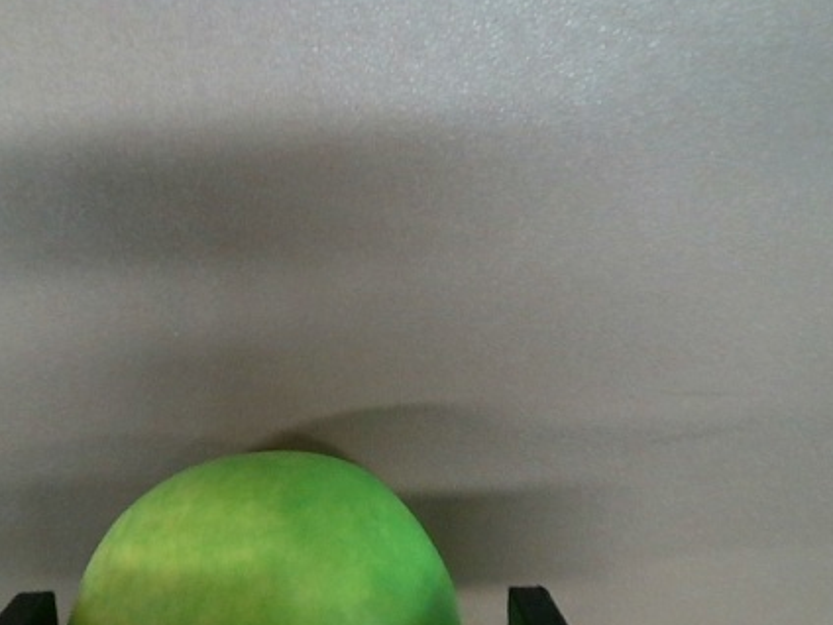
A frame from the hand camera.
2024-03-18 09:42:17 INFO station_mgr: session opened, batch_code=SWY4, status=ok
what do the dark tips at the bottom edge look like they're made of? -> They look like black plastic or rubber.
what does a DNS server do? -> Translates domain names into IP addresses
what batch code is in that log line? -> SWY4
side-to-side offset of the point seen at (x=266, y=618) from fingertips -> 0.001m left.
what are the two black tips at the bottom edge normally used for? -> They're normally used for gripping and holding objects.
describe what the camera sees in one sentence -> A rounded green object, possibly a fruit, sits at the bottom of the frame on a plain grey surface, with dark gripper tips on either side of it.
